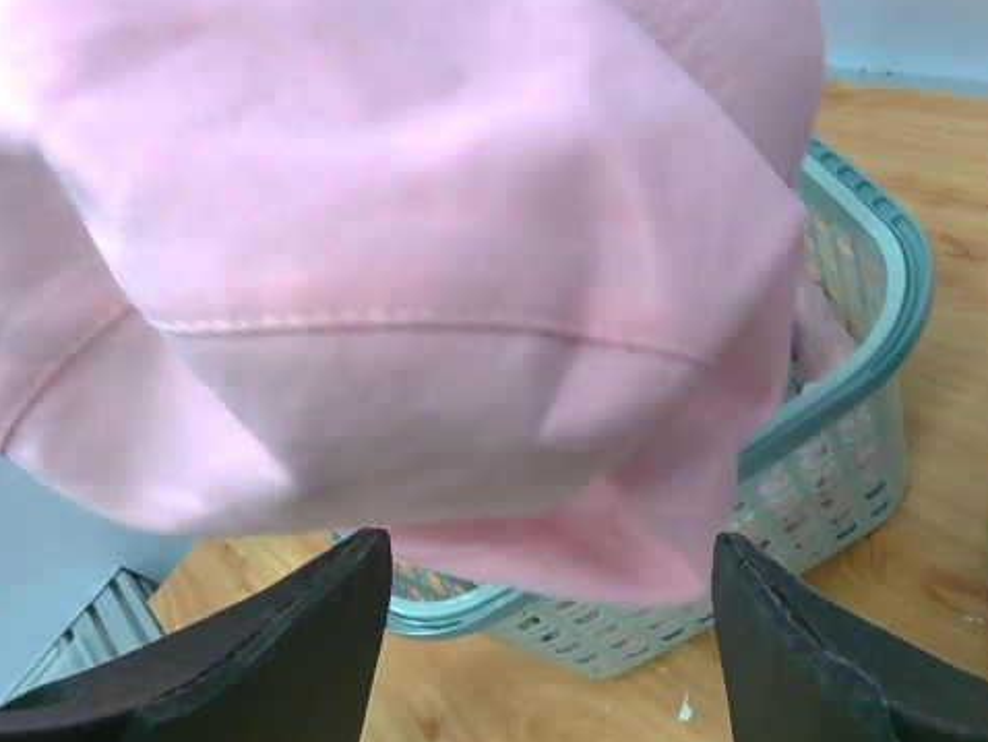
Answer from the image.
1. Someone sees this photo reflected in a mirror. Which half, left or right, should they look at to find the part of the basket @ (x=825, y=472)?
left
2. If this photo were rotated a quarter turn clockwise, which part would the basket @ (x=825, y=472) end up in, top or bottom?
bottom
